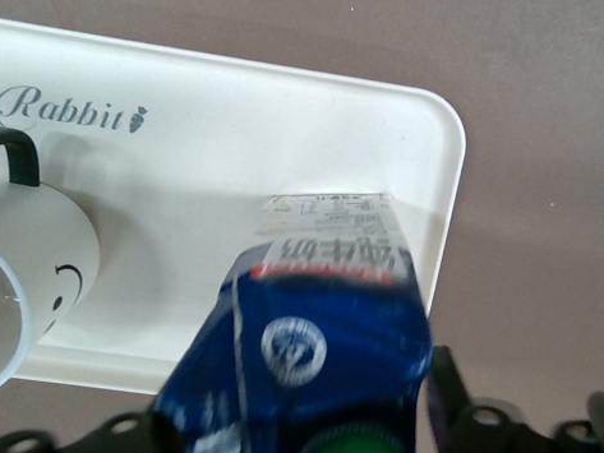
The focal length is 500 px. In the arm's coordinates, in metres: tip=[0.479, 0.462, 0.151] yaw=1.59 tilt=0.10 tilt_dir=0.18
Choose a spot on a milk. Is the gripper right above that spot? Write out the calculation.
Milk: pixel (310, 350)
Where the gripper would land: (327, 228)
Offset right in the picture ≈ -0.001 m
Offset up in the picture ≈ 0.025 m (measured parallel to the ground, though from here the point appears below the landing spot)
Picture right, in the arm's axes = (cos(yaw), sin(yaw)) = (cos(1.59), sin(1.59)) = (-0.019, 1.000)
Picture up, in the arm's axes = (-sin(yaw), cos(yaw)) = (-1.000, -0.019)
Move = offset right · picture right + offset up · picture up = -0.001 · (-0.019, 1.000) + 0.025 · (-1.000, -0.019) = (-0.025, -0.001) m
Goal = tip + move = (0.479, 0.462) + (-0.025, -0.001) = (0.454, 0.461) m
Distance to move = √((-0.025)² + (-0.001)²) = 0.025 m
Lined up (within 0.02 m)? 0.025 ≥ 0.02, so no
